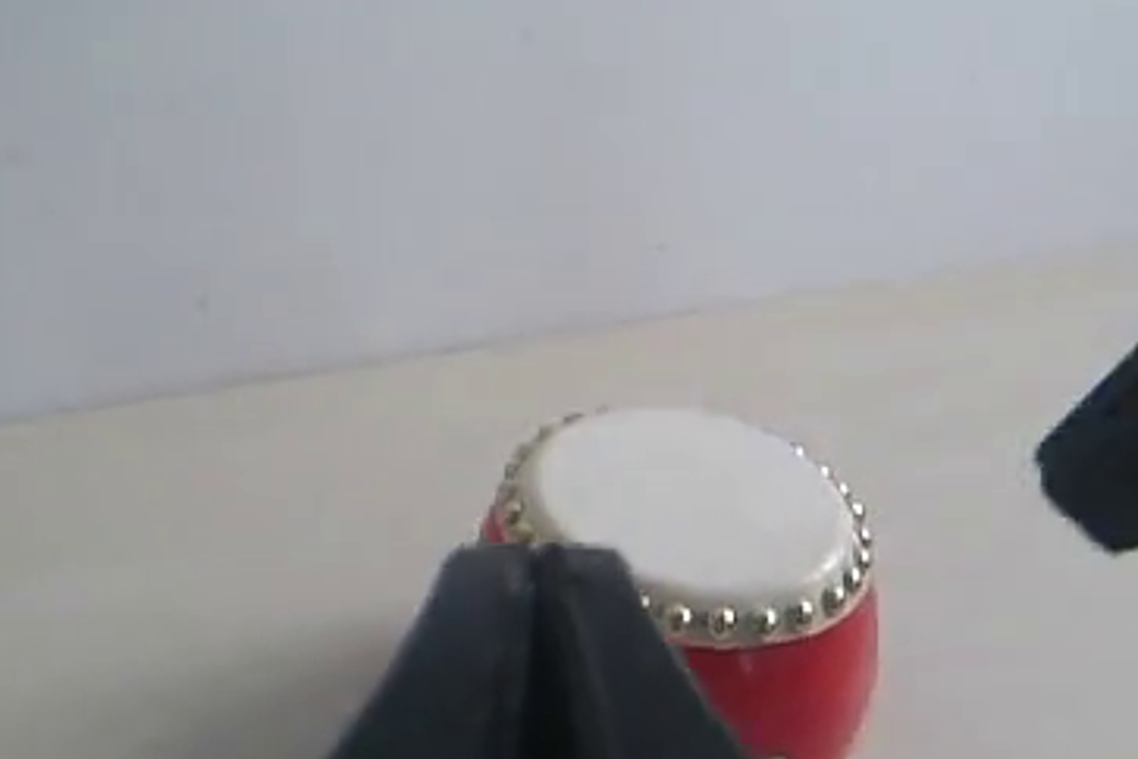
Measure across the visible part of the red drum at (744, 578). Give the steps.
Actual size ~ 13.0 cm
Edges: (564, 421), (871, 689)
Size in pixels = sqrt((871 - 564)**2 + (689 - 421)**2) = 408 px
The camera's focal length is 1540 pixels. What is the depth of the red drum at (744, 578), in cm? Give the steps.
Depth = focal length * actual size / size in pixels = 1540 * 13.0 / 408 = 49.1 cm
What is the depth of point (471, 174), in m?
0.74
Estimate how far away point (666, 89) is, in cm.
77.2
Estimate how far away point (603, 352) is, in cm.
79.9
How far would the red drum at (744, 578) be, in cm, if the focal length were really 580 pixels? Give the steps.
Depth = focal length * actual size / size in pixels = 580 * 13.0 / 408 = 18.5 cm
